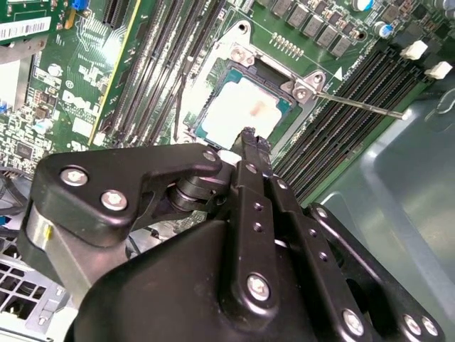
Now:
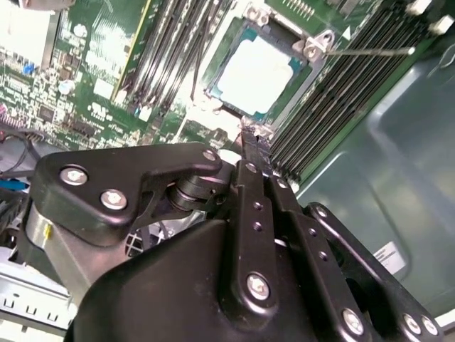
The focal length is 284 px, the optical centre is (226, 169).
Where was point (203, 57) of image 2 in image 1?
[186, 97]
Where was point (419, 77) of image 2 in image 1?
[416, 118]
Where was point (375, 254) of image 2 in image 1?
hidden
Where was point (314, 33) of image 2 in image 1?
[304, 74]
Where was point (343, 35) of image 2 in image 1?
[335, 75]
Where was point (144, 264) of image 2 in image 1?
on the gripper
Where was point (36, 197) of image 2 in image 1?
on the gripper
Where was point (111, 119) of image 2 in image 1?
hidden
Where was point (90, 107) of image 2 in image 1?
[70, 145]
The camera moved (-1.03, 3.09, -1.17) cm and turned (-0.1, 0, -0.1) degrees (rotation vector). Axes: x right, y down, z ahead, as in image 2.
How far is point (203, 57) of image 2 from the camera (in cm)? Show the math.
In image 1: (186, 97)
Lens distortion: small
With the camera's turn undone = (186, 97) rotated by (0.1, 0, 0.1) degrees = (186, 96)
Shift in y = 96 - 57 = 39 px
Pixels from centre = 96 - 169 = -73 px
Depth = (focal length * move down - pixels from centre * move ahead) / shift = (284 * 3.09 - (-73) * (-1.17)) / 39 = (877.56 - 85.41) / 39 = 792.15 / 39 = 20.3 cm
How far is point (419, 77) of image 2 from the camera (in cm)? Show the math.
In image 1: (416, 118)
Lens distortion: small
With the camera's turn undone = (416, 118) rotated by (0.1, 0, 0.1) degrees = (416, 118)
Shift in y = 118 - 77 = 41 px
Pixels from centre = 118 - 169 = -51 px
Depth = (focal length * move down - pixels from centre * move ahead) / shift = (284 * 3.09 - (-51) * (-1.17)) / 41 = (877.56 - 59.67) / 41 = 817.89 / 41 = 19.9 cm
